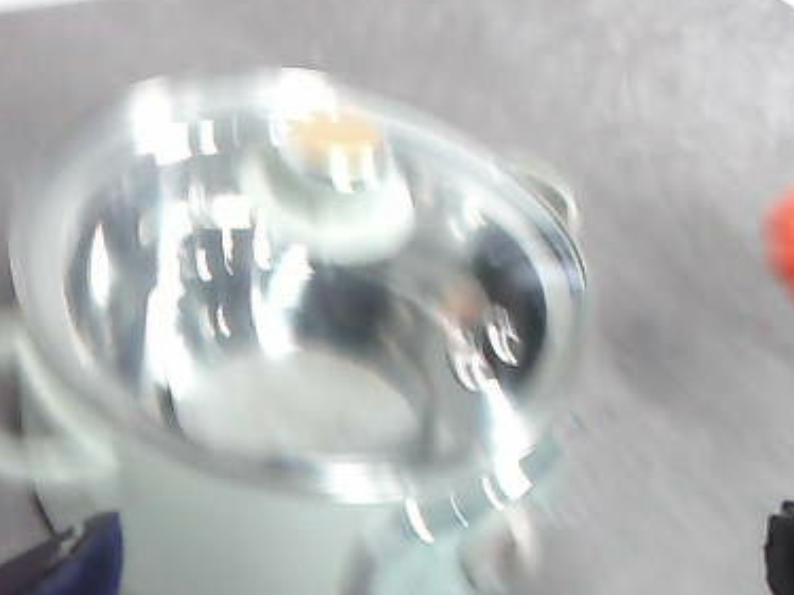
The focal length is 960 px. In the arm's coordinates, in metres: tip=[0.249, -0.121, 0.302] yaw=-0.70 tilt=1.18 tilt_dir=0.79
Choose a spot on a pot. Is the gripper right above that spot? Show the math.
Pot: at (267, 473)
Where the gripper would land: below the picture
Offset right in the picture: about -0.033 m
Offset up in the picture: about 0.131 m
Picture right, in the arm's axes = (cos(yaw), sin(yaw)) = (cos(-0.70), sin(-0.70)) = (0.765, -0.644)
Picture up, in the arm's axes = (-sin(yaw), cos(yaw)) = (0.644, 0.765)
Move = offset right * picture right + offset up * picture up = -0.033 * (0.765, -0.644) + 0.131 * (0.644, 0.765) = (0.059, 0.121) m
Goal = tip + move = (0.249, -0.121) + (0.059, 0.121) = (0.308, 0.000) m
Distance to move = sqrt(0.059^2 + 0.121^2) = 0.135 m
Lined up (within 0.02 m)? 0.135 >= 0.02, so no
